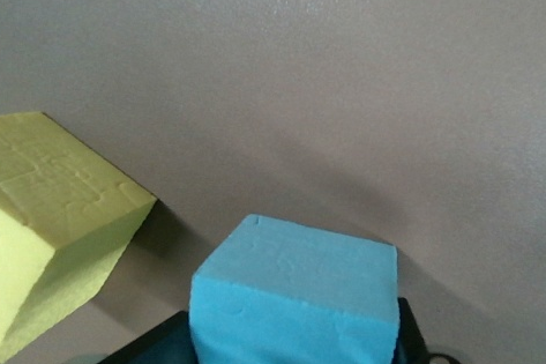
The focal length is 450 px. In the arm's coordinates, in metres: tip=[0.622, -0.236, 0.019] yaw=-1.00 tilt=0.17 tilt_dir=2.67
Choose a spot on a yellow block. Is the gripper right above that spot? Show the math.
Yellow block: at (44, 214)
Spot straight below the gripper: (290, 330)
Gap right in the picture ≈ -0.074 m
Gap up in the picture ≈ 0.050 m
Picture right, in the arm's axes = (cos(yaw), sin(yaw)) = (cos(-1.00), sin(-1.00)) = (0.540, -0.841)
Picture up, in the arm's axes = (-sin(yaw), cos(yaw)) = (0.841, 0.540)
Move = gap right * picture right + gap up * picture up = -0.074 * (0.540, -0.841) + 0.050 * (0.841, 0.540) = (0.002, 0.089) m
Goal = tip + move = (0.622, -0.236) + (0.002, 0.089) = (0.624, -0.147) m
Length of the move = sqrt(0.002^2 + 0.089^2) = 0.089 m
Lined up (within 0.02 m)? 0.089 >= 0.02, so no
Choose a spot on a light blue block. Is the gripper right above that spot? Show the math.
Light blue block: at (296, 318)
Spot straight below the gripper: (290, 330)
Gap right in the picture ≈ 0.010 m
Gap up in the picture ≈ 0.025 m
Picture right, in the arm's axes = (cos(yaw), sin(yaw)) = (cos(-1.00), sin(-1.00)) = (0.540, -0.841)
Picture up, in the arm's axes = (-sin(yaw), cos(yaw)) = (0.841, 0.540)
Move = gap right * picture right + gap up * picture up = 0.010 * (0.540, -0.841) + 0.025 * (0.841, 0.540) = (0.026, 0.005) m
Goal = tip + move = (0.622, -0.236) + (0.026, 0.005) = (0.648, -0.231) m
Length of the move = sqrt(0.026^2 + 0.005^2) = 0.026 m
Lined up (within 0.02 m)? 0.026 >= 0.02, so no
